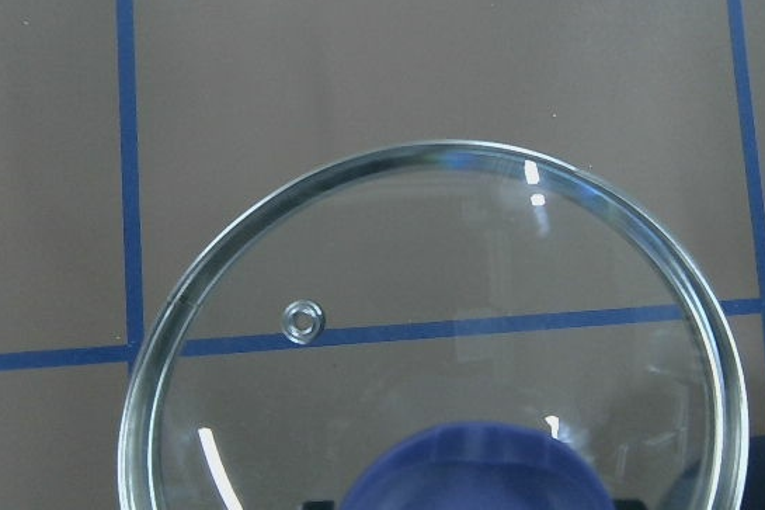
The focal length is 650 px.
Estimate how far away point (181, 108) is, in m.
0.404
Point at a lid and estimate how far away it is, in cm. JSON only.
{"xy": [459, 288], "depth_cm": 40.4}
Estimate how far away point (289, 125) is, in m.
0.409
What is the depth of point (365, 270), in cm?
39.9
